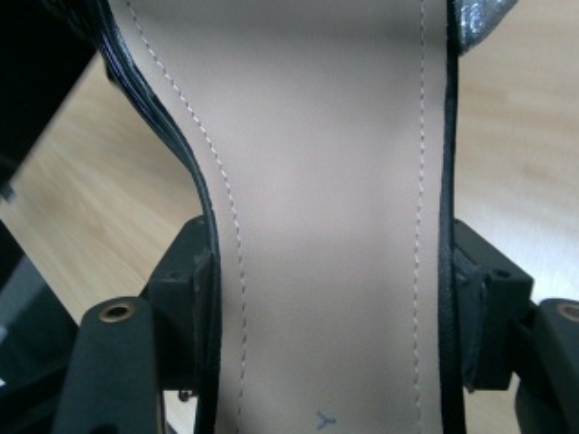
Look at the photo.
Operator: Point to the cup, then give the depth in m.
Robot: not in the image
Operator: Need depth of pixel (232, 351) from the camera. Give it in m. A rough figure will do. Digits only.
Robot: 0.08
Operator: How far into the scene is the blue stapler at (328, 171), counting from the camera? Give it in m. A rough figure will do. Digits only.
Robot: not found
